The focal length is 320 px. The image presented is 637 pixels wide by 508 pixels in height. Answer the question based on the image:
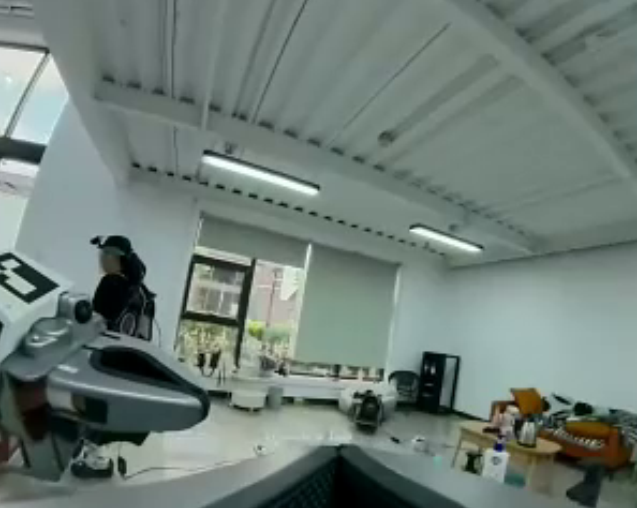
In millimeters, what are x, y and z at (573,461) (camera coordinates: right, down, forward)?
(2926, 2337, 2609)

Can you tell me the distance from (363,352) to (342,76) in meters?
4.438

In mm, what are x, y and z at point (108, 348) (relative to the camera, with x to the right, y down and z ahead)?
(-158, 66, 214)

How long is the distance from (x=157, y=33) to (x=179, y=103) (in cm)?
76.5

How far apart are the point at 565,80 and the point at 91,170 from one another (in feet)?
17.053

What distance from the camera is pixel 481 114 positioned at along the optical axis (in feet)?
7.368

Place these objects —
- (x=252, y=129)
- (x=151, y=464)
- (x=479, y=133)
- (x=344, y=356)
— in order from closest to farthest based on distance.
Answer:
(x=151, y=464), (x=479, y=133), (x=252, y=129), (x=344, y=356)

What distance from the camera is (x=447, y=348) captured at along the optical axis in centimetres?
549.1

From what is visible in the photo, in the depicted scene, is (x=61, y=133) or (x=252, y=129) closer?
(x=252, y=129)

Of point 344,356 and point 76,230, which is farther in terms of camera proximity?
point 344,356

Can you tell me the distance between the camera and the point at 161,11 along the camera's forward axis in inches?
70.92

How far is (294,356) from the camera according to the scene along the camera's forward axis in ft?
16.501

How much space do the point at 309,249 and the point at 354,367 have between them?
218.9 cm

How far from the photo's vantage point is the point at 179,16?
1832mm

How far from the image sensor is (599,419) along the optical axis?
8.360 feet

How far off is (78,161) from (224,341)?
3313 mm

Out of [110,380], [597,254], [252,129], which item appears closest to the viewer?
[110,380]

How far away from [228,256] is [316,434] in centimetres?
288.4

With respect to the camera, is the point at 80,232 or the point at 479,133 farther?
the point at 80,232

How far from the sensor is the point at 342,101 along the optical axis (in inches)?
97.75

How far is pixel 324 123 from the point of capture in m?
2.795

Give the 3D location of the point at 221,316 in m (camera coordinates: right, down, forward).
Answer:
(-1.485, 0.930, 4.815)

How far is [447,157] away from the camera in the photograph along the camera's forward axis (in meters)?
2.909
